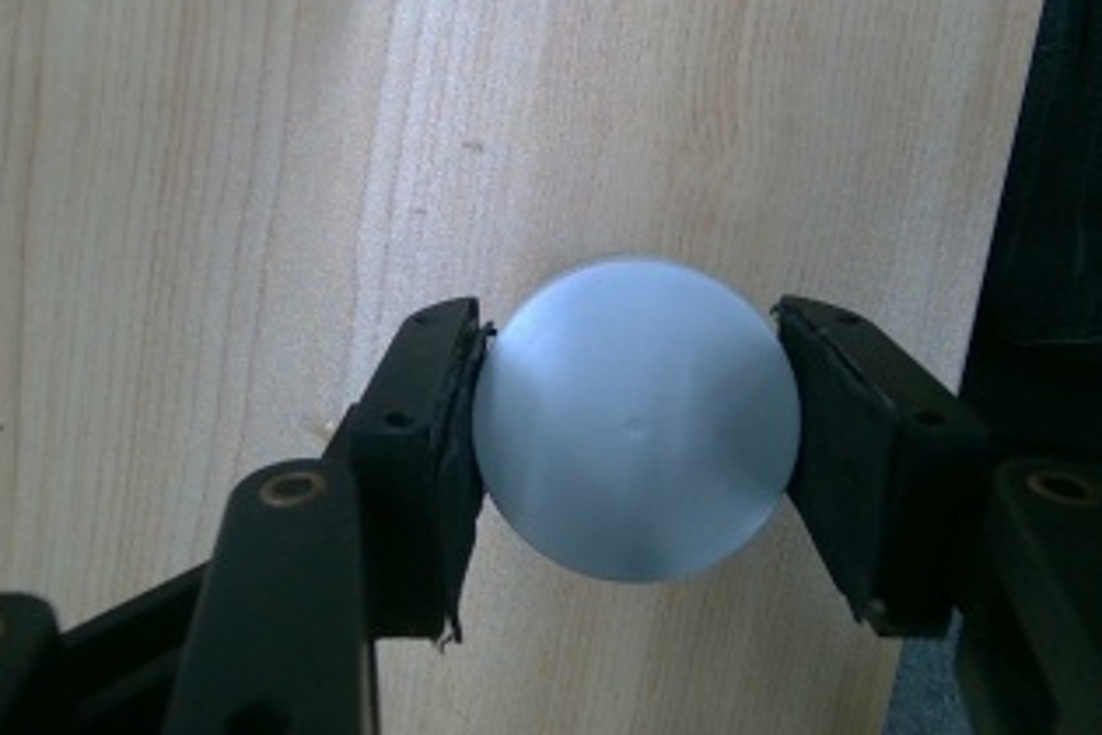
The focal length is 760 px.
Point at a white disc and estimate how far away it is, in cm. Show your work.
Pixel: (634, 404)
Edges: (474, 420), (799, 420)
Span in the image = 799 - 474 = 325 px
Real span ≈ 3.7 cm
Distance = focal length · real span / span in the image = 760 · 3.7 / 325 = 8.7 cm
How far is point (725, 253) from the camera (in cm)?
14.3
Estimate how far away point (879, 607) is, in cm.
7.5
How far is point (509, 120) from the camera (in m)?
0.14
